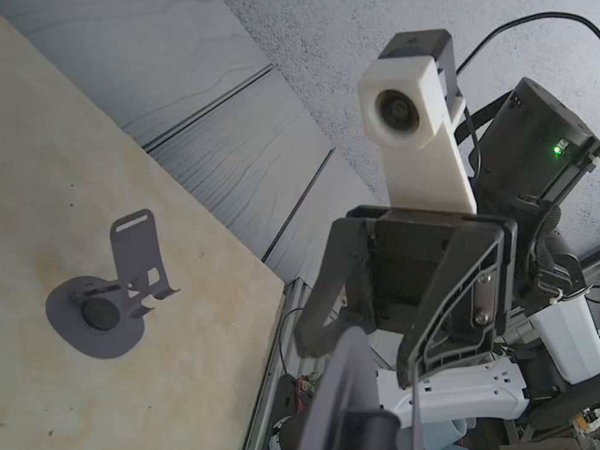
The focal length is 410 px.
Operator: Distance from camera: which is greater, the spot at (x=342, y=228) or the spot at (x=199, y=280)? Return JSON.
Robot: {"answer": "spot at (x=199, y=280)"}
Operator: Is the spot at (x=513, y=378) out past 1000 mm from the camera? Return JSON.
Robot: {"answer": false}
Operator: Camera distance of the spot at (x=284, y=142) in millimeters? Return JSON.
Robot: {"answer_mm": 685}
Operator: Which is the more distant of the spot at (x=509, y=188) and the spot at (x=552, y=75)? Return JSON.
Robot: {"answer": "spot at (x=552, y=75)"}
